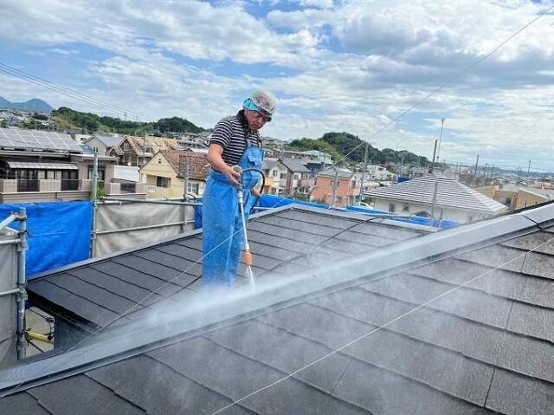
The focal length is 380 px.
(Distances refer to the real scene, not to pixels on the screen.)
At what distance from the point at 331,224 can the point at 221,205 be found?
252 cm

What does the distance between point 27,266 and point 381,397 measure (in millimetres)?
6837

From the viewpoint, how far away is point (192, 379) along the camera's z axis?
4.96ft

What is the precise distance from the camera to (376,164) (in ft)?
126

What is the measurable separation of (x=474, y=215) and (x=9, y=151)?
85.1 feet

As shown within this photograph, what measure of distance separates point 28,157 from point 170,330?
27667 millimetres

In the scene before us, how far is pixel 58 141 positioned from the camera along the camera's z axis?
27328 millimetres

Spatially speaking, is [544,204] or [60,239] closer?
[544,204]

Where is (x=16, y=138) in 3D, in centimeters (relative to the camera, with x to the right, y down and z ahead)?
(-1696, -452, 2492)

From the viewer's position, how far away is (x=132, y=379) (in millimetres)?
1558

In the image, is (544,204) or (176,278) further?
(176,278)

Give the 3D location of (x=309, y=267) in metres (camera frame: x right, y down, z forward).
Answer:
(0.30, 0.55, 3.55)

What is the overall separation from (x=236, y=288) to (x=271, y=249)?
1.56 metres

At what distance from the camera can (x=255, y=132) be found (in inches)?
124

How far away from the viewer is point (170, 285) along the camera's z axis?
393 cm

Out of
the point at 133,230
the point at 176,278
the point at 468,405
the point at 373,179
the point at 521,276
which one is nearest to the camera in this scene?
the point at 468,405

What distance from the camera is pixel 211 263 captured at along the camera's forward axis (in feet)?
10.0

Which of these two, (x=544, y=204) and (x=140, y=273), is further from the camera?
(x=140, y=273)

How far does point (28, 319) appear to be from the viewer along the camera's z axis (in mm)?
8203

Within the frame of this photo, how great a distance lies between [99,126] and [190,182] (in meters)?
56.4

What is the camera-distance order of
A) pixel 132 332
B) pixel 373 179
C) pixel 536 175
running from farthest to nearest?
pixel 373 179
pixel 536 175
pixel 132 332

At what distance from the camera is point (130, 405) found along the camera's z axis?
147cm

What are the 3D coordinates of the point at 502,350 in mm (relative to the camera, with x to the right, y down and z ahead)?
(775, 491, 1313)
